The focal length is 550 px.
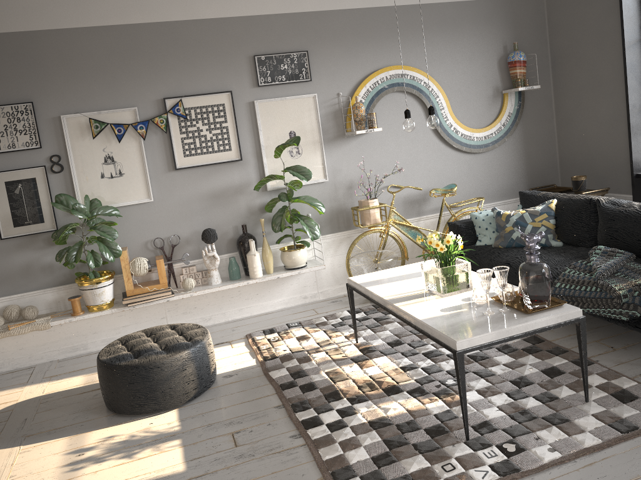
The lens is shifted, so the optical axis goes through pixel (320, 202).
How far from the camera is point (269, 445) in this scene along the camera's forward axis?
282 centimetres

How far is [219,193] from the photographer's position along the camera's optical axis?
15.9 ft

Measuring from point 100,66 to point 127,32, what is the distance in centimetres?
36

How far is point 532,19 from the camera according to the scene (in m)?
5.67

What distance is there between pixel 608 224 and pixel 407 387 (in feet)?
6.26

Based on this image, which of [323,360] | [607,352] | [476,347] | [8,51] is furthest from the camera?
[8,51]

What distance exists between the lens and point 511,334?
8.59 ft

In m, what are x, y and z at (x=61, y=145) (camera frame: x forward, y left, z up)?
(4.44, 2.07, 0.46)

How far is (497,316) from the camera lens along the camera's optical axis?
2.77 metres

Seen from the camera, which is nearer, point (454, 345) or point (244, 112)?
point (454, 345)

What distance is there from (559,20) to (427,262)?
356cm

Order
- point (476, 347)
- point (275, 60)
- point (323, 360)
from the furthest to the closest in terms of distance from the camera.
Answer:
point (275, 60) → point (323, 360) → point (476, 347)

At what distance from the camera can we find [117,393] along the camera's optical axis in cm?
331

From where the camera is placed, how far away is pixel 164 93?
4641mm

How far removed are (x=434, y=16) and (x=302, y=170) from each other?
2062 mm

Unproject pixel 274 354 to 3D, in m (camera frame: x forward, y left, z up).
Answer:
(3.95, 0.33, -1.09)

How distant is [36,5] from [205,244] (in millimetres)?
2307

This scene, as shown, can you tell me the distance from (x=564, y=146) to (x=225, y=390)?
4266 mm

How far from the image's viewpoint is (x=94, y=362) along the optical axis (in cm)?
435

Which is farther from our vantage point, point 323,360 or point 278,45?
point 278,45

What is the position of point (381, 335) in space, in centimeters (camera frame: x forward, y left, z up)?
(404, -45, -98)

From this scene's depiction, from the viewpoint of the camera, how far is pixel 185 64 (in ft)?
15.3
